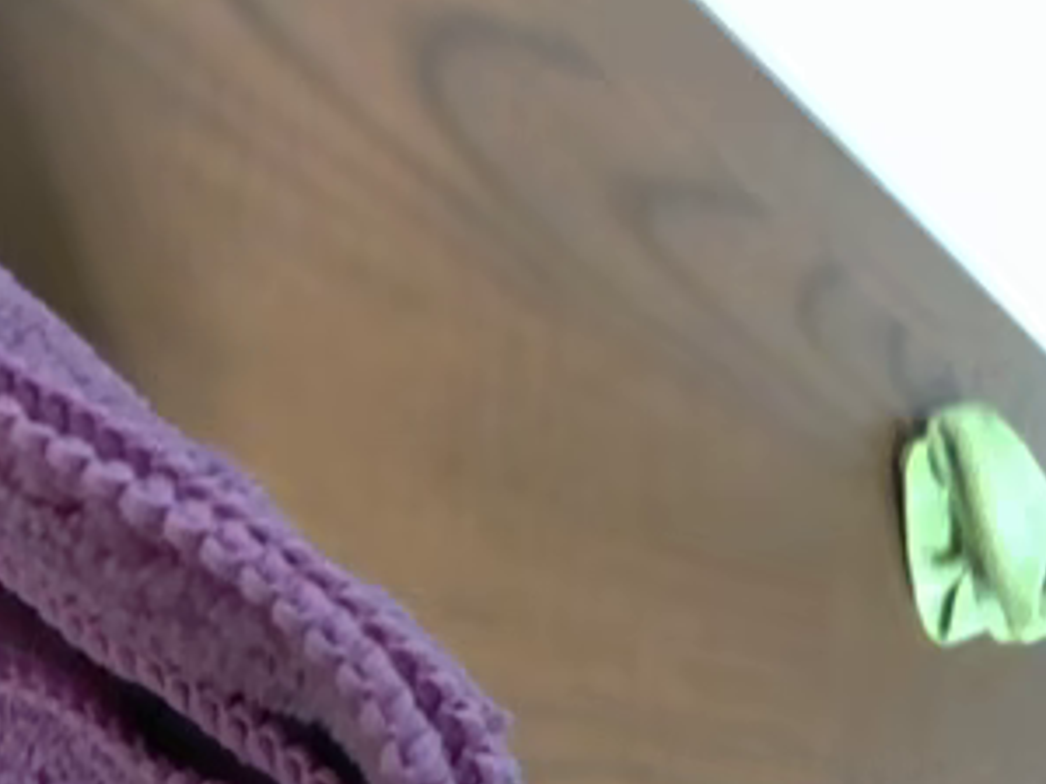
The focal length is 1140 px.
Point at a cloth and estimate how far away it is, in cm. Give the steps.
Location: (991, 526)
Edge pixels: (995, 411), (995, 638)
Span in pixels = 638 - 411 = 227 px
Physical span ≈ 11.7 cm
Depth = focal length * physical span / span in pixels = 1140 * 11.7 / 227 = 58.8 cm
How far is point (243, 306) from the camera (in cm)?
27.0
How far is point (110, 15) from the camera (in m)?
0.250
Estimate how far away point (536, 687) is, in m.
0.338
